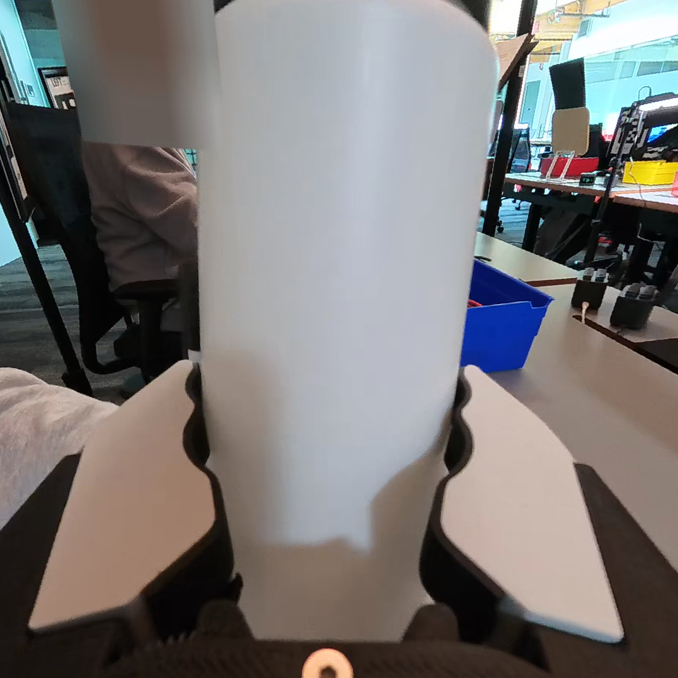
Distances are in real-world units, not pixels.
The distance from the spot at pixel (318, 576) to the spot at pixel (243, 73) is 11.2 cm.
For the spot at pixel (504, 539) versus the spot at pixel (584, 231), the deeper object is the spot at pixel (584, 231).
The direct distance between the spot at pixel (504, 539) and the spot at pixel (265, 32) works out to 9.8 cm.
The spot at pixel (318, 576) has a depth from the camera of 10.3 cm.
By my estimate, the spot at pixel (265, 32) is 8.0 cm from the camera.
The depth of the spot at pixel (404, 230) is 8.7 cm.
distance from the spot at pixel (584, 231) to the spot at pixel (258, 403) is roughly 325.8 cm
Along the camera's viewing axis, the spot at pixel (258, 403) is 9.5 cm out.
